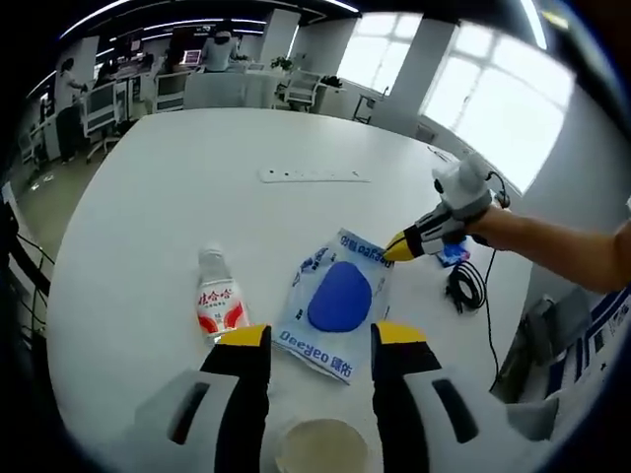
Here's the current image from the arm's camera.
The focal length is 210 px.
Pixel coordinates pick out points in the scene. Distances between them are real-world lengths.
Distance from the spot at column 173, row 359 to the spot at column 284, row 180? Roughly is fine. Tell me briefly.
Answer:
The distance is about 0.37 meters.
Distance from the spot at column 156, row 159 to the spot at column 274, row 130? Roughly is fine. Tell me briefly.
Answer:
The distance is about 0.39 meters.
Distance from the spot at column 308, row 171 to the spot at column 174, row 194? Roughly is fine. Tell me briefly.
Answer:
The distance is about 0.30 meters.
